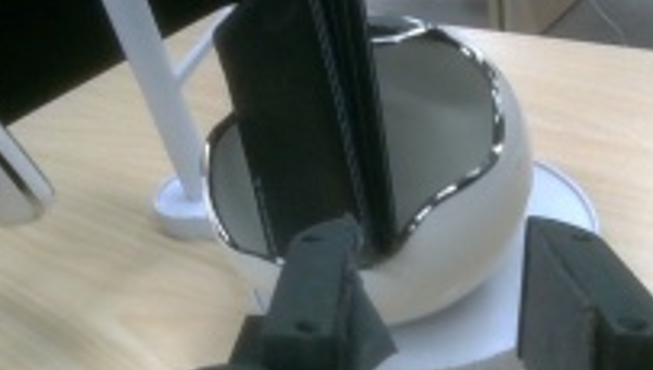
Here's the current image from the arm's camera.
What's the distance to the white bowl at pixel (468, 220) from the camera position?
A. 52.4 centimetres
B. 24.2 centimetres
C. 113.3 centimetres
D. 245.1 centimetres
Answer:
B
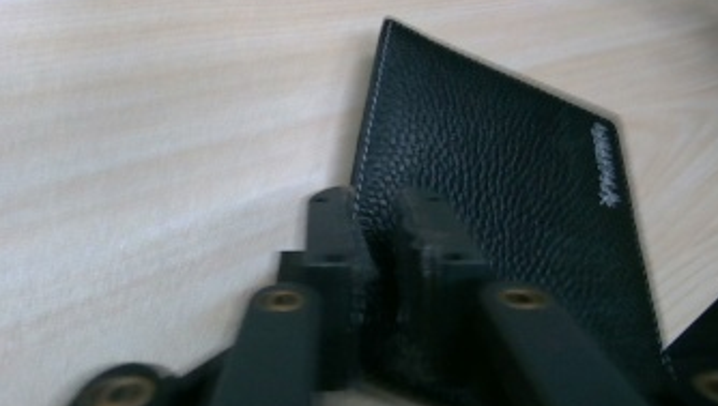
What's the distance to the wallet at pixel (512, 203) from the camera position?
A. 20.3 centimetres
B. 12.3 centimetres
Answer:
B
